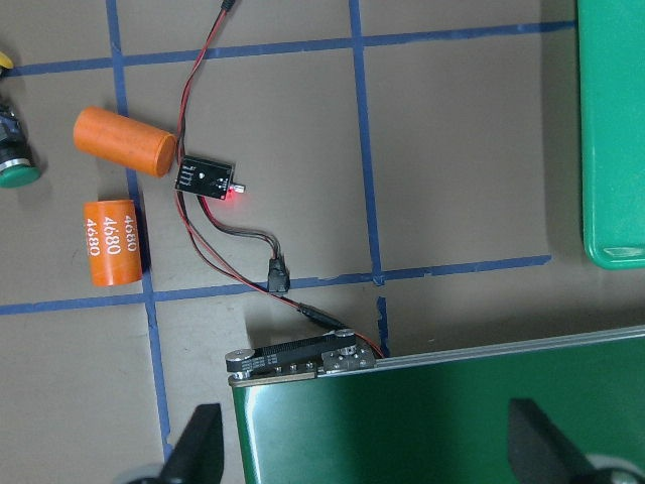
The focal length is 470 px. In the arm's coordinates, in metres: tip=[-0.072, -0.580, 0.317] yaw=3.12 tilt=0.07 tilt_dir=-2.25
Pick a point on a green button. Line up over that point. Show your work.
Green button: at (14, 176)
Where the gripper would land: (326, 280)
Gap right in the picture ~ -0.297 m
Gap up in the picture ~ 0.111 m
Picture right, in the arm's axes = (cos(yaw), sin(yaw)) = (cos(3.12), sin(3.12)) = (-1.000, 0.022)
Picture up, in the arm's axes = (-sin(yaw), cos(yaw)) = (-0.022, -1.000)
Move = gap right * picture right + gap up * picture up = -0.297 * (-1.000, 0.022) + 0.111 * (-0.022, -1.000) = (0.295, -0.118) m
Goal = tip + move = (-0.072, -0.580) + (0.295, -0.118) = (0.223, -0.698) m
Distance to move = sqrt(0.295**2 + (-0.118)**2) = 0.318 m
Lined up to begin with (within 0.02 m)? 0.318 >= 0.02, so no
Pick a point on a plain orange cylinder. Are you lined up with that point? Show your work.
Plain orange cylinder: at (106, 135)
Where the gripper would land: (326, 280)
Gap right in the picture ~ -0.200 m
Gap up in the picture ~ 0.144 m
Picture right, in the arm's axes = (cos(yaw), sin(yaw)) = (cos(3.12), sin(3.12)) = (-1.000, 0.022)
Picture up, in the arm's axes = (-sin(yaw), cos(yaw)) = (-0.022, -1.000)
Move = gap right * picture right + gap up * picture up = -0.200 * (-1.000, 0.022) + 0.144 * (-0.022, -1.000) = (0.197, -0.148) m
Goal = tip + move = (-0.072, -0.580) + (0.197, -0.148) = (0.125, -0.728) m
Distance to move = sqrt(0.197**2 + (-0.148)**2) = 0.246 m
Lined up (within 0.02 m)? 0.246 >= 0.02, so no
